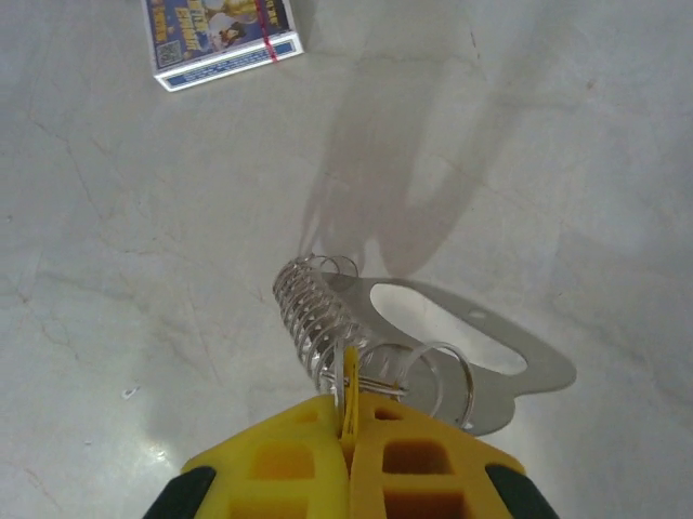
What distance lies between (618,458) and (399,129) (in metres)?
0.203

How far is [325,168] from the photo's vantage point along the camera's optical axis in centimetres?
24.5

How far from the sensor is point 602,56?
9.27 inches

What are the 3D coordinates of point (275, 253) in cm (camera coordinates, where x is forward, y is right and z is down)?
(24.0, -3.7, -0.4)

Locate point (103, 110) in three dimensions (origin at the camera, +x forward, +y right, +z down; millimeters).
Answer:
(269, -152, -96)

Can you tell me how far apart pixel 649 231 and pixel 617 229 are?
1.5 centimetres

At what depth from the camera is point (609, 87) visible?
23.2 centimetres

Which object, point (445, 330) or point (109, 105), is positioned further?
point (109, 105)

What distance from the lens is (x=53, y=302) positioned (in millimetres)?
253

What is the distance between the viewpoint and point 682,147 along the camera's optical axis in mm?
223

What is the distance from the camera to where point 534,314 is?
0.219 metres

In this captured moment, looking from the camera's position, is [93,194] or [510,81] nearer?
[510,81]

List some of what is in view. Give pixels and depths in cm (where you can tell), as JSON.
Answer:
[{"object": "keyring", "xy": [455, 350]}, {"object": "key", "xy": [493, 395], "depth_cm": 21.4}, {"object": "bench", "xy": [108, 238], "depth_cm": 25.5}]

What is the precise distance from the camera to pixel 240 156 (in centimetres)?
25.2

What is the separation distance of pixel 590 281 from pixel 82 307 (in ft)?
0.931

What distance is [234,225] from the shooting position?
0.246 metres

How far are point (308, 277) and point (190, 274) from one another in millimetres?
71
